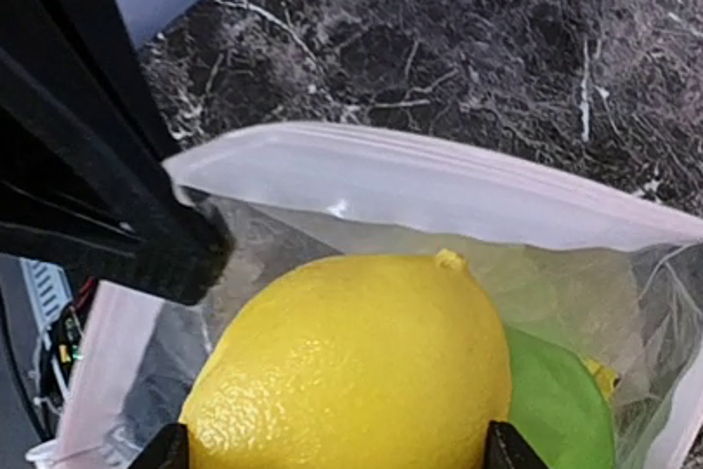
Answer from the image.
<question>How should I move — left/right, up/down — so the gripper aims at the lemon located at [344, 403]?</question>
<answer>The alignment correction needed for the lemon located at [344, 403] in the gripper's frame is 0.001m right and 0.017m up.</answer>
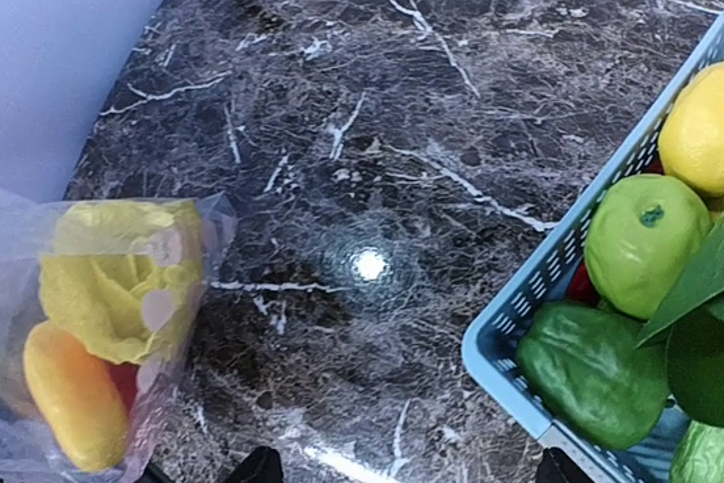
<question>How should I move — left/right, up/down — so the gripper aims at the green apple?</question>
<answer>The alignment correction needed for the green apple in the gripper's frame is 0.112m right and 0.005m up.</answer>
